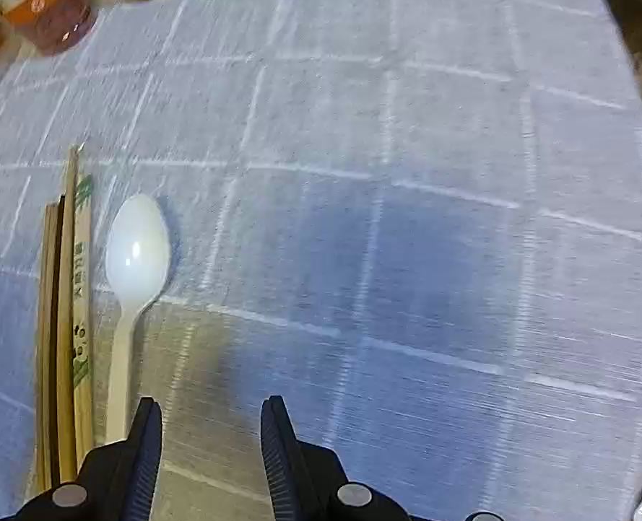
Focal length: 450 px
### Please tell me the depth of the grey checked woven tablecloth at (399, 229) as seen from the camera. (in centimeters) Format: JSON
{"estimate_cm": 19.1}

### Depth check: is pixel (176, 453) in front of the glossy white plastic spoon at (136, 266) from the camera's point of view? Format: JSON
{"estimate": true}

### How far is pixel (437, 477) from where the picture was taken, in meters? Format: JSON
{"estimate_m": 0.156}

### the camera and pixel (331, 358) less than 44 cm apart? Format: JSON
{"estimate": true}

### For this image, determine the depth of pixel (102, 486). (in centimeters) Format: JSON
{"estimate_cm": 6.9}

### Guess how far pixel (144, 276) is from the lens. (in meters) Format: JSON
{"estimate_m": 0.197}

